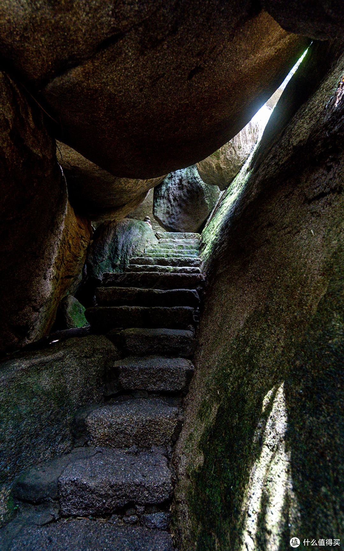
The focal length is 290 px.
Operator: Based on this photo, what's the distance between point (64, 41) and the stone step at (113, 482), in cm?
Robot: 232 centimeters
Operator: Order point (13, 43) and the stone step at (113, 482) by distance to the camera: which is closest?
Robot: point (13, 43)
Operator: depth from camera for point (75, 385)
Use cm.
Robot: 207 centimeters
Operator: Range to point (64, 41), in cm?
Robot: 139 centimeters
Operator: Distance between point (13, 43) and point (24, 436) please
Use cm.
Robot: 213 centimeters
